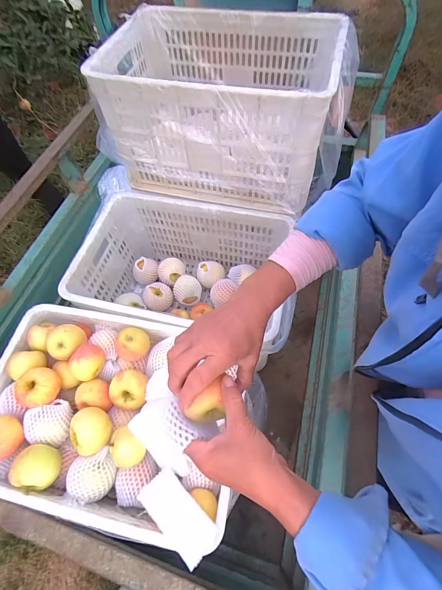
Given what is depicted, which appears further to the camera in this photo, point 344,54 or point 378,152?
point 344,54

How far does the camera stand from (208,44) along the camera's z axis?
81.9cm

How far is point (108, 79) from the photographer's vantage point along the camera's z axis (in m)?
0.58

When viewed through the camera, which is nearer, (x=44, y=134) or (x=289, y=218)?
(x=289, y=218)

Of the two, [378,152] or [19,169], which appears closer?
[378,152]

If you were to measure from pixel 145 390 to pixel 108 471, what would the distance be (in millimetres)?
154

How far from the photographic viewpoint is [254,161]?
0.69 m

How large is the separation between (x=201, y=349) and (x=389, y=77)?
962 millimetres

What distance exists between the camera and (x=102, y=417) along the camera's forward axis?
0.55 m

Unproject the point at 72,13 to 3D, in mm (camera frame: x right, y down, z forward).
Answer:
(-851, -1609, 1644)

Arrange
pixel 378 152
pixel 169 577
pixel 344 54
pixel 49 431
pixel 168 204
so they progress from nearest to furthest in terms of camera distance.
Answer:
pixel 378 152 → pixel 169 577 → pixel 49 431 → pixel 344 54 → pixel 168 204

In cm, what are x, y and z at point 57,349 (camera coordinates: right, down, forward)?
(-33.8, 11.2, 59.3)

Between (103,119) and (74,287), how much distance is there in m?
0.44

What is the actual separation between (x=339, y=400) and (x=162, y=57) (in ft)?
3.33

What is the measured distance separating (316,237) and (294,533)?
31.0 centimetres

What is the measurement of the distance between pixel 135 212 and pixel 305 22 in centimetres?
66.6

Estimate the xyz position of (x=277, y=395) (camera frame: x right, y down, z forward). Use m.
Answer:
(0.156, 0.277, 0.796)

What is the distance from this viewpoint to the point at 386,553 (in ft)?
0.77

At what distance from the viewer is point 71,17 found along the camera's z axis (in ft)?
5.38

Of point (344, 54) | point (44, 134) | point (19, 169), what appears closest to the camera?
point (344, 54)

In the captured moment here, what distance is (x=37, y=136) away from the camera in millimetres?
1922

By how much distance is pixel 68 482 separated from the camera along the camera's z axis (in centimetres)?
51.3

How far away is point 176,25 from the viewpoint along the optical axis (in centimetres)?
76.6
